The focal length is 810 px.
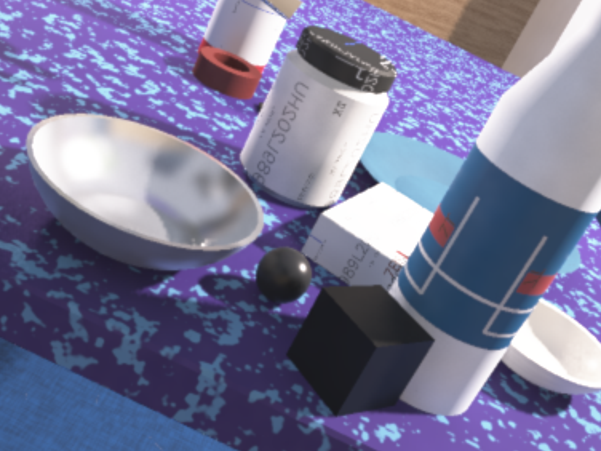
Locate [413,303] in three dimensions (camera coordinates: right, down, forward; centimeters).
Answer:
(5.0, 3.5, 36.5)

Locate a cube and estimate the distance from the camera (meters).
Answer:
(358, 349), 0.333 meters

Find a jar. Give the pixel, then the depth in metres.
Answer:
(317, 119), 0.476 metres

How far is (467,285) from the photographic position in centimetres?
34.9

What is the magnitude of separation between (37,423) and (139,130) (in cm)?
114.6

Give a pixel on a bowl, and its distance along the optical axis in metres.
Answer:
(141, 192), 0.422 metres

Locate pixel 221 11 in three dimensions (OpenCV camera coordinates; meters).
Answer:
(-0.066, -0.178, 0.670)

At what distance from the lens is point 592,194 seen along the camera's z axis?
330mm

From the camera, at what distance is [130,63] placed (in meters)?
0.601

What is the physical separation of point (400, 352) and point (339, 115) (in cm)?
18.0

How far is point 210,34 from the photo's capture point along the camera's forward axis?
2.233ft

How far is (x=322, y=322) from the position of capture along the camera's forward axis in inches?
13.73

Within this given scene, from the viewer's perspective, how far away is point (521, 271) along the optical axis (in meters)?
0.343

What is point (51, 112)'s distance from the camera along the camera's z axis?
1.544 feet

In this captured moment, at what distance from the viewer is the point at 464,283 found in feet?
1.145
